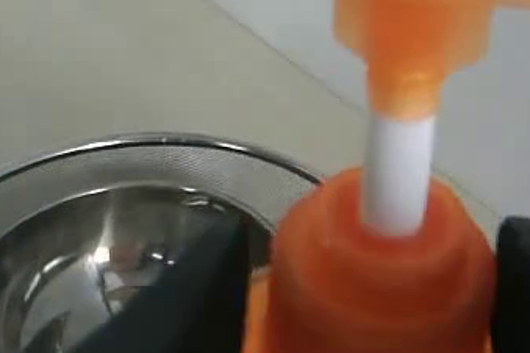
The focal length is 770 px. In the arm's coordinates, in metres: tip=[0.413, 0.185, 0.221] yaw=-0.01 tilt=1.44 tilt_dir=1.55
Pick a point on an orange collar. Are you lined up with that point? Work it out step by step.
Orange collar: pixel (377, 317)
Where the gripper would land if it went straight down: (371, 269)
Error right in the picture ≈ -0.001 m
Error up in the picture ≈ -0.018 m
Picture right, in the arm's axes = (cos(yaw), sin(yaw)) = (cos(-0.01), sin(-0.01)) = (1.000, -0.010)
Picture up, in the arm's axes = (-sin(yaw), cos(yaw)) = (0.010, 1.000)
Move = error right × picture right + error up × picture up = -0.001 × (1.000, -0.010) + (-0.018) × (0.010, 1.000) = (-0.001, -0.018) m
New position = tip + move = (0.413, 0.185) + (-0.001, -0.018) = (0.412, 0.167) m
Distance to move = √((-0.001)² + (-0.018)²) = 0.018 m
Lined up (within 0.02 m)? 0.018 < 0.02, so yes
